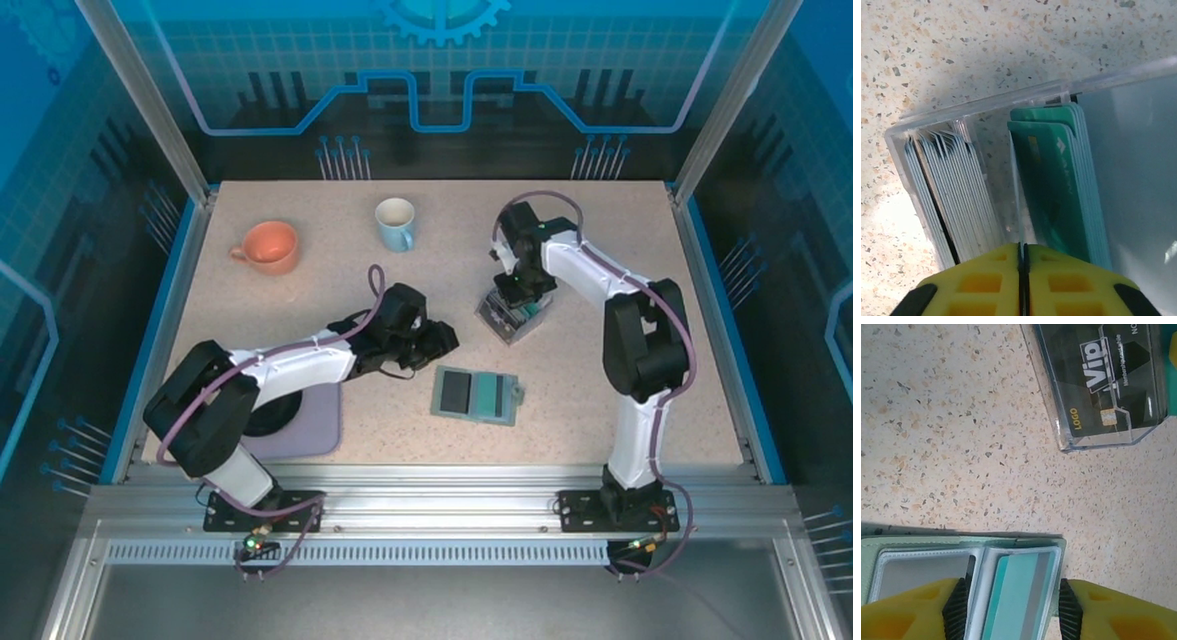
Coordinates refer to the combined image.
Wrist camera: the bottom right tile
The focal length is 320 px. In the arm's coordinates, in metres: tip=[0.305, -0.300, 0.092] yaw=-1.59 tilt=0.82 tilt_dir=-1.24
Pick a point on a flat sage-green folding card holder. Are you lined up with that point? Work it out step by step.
Flat sage-green folding card holder: at (911, 564)
Going straight down, the gripper lands at: (893, 525)
Error right in the image: about 0.002 m
Error up in the image: about -0.018 m
Image right, in the arm's axes = (cos(yaw), sin(yaw)) = (cos(-1.59), sin(-1.59)) = (-0.019, -1.000)
Image up, in the arm's axes = (-sin(yaw), cos(yaw)) = (1.000, -0.019)
Move = error right * image right + error up * image up = 0.002 * (-0.019, -1.000) + (-0.018) * (1.000, -0.019) = (-0.018, -0.002) m
New position = tip + move = (0.305, -0.300) + (-0.018, -0.002) = (0.287, -0.302) m
Distance to move = sqrt((-0.018)^2 + (-0.002)^2) = 0.018 m
Lined up (within 0.02 m)? 0.018 < 0.02, so yes
